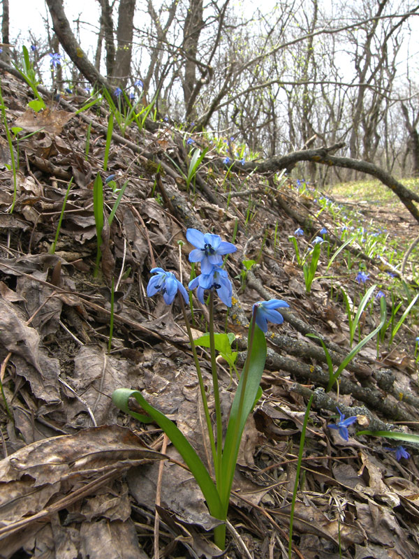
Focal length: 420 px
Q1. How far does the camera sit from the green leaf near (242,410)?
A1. 8.3 in

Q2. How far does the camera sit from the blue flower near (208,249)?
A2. 8.4 in

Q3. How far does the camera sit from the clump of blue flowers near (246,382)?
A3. 8.6 in

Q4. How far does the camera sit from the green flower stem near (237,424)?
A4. 8.0 in

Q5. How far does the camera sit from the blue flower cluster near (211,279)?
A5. 8.1 in

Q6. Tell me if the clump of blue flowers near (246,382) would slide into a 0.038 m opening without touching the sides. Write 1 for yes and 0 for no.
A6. 0

